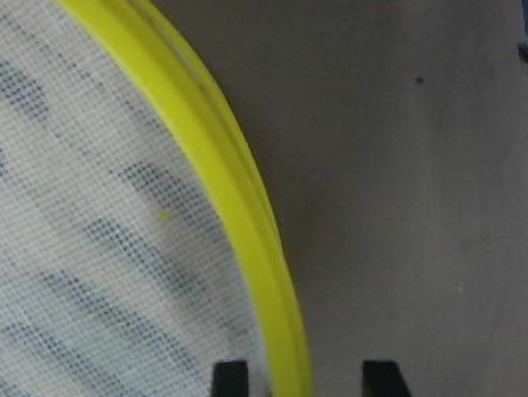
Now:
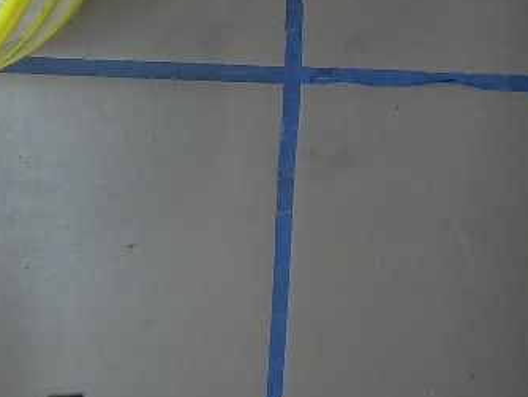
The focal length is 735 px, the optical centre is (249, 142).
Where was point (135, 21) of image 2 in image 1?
[324, 384]
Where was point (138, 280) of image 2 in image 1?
out of view
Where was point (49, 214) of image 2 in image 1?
out of view
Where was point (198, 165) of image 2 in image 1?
out of view
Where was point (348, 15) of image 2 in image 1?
out of view
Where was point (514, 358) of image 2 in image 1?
out of view
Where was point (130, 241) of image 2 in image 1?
out of view
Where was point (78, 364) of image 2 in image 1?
out of view
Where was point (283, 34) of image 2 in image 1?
out of view
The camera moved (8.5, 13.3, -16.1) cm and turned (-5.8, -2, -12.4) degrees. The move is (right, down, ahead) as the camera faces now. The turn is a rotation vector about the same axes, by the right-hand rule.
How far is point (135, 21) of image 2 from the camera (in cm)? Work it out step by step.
In image 1: (324, 384)
Lens distortion: small
Without the rotation = (324, 384) rotated by (5.8, 2, 12.4) degrees = (303, 318)
Parallax in y = 318 - 21 = 297 px
Pixels from centre = 318 - 142 = 176 px
Depth = (focal length · move down - pixels from centre · move ahead) / parallax = (735 · 13.3 - 176 · (-16.1)) / 297 = (9775.5 - (-2833.6)) / 297 = 12609.1 / 297 = 42.5 cm
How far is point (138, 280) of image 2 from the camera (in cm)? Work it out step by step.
In image 1: out of view, so can't triangulate
Estimated depth ≈ 45.8 cm
